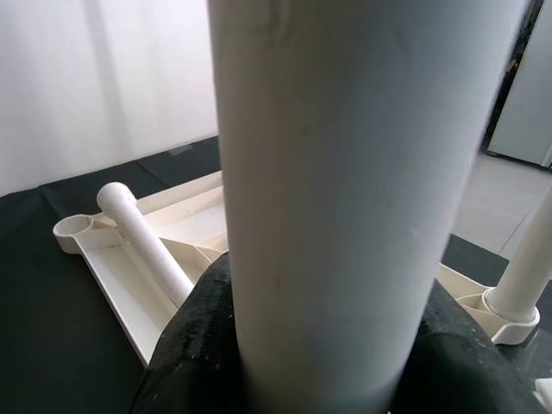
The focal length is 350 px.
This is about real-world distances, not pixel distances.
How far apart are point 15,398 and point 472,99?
0.443 metres

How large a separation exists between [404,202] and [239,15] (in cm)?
3.5

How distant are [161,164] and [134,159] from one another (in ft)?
0.216

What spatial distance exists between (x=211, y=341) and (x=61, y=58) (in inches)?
28.06

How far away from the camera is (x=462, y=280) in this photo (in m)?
0.401

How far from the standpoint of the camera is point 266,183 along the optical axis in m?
0.054

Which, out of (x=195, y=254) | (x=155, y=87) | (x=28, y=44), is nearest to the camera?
(x=195, y=254)

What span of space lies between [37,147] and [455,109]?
0.763 metres

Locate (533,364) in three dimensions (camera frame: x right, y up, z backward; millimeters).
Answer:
(264, -159, -359)

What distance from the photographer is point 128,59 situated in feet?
2.239

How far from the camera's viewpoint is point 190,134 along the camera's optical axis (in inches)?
33.78

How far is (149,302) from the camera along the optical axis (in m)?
0.403

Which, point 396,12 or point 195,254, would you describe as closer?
point 396,12

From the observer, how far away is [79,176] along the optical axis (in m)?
0.701

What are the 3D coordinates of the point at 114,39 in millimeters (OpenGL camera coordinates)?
(-300, 315, -649)

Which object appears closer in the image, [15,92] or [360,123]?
[360,123]

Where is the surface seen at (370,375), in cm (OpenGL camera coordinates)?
(1.6, -2.8, -5.9)

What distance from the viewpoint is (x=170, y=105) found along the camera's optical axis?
78.8 centimetres

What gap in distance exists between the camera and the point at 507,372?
59mm

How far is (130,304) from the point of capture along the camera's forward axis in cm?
39.8

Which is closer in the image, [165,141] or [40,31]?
[40,31]

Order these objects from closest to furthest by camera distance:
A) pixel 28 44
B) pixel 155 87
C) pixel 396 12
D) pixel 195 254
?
1. pixel 396 12
2. pixel 195 254
3. pixel 28 44
4. pixel 155 87

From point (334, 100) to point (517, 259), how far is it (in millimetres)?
389
